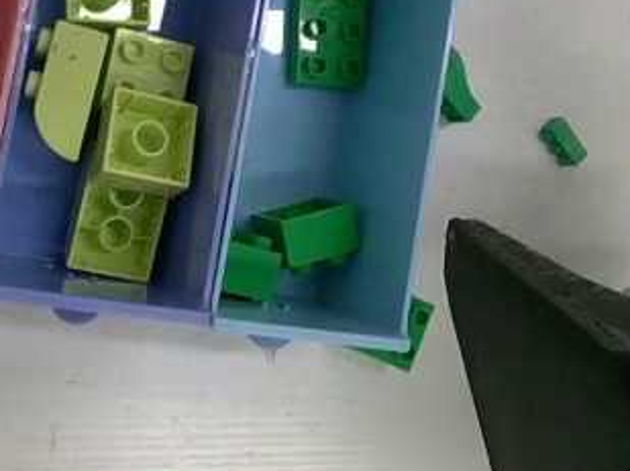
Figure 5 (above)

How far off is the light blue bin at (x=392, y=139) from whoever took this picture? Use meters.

0.316 m

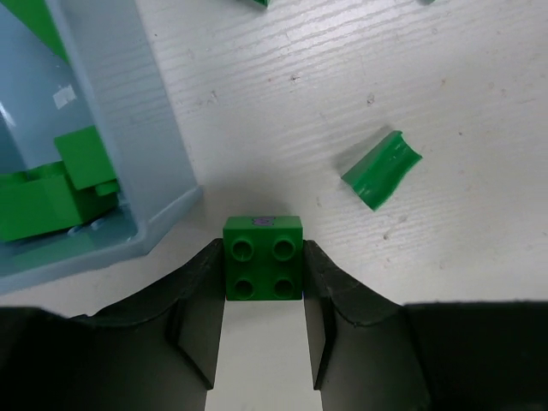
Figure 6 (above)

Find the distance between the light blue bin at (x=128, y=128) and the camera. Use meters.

0.099 m

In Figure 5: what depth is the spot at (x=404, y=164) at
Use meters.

0.306 m

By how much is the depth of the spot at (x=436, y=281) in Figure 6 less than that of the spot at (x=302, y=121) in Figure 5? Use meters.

0.177 m

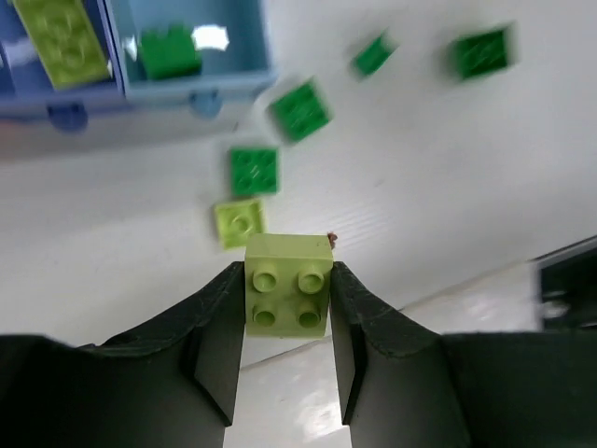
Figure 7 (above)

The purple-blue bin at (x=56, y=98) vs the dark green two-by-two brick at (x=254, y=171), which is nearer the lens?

The purple-blue bin

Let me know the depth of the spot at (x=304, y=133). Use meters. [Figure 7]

0.251 m

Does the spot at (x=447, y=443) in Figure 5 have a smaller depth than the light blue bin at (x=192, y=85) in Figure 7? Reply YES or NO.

NO

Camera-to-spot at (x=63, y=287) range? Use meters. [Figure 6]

0.163 m

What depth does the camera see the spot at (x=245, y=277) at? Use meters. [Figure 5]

0.306 m

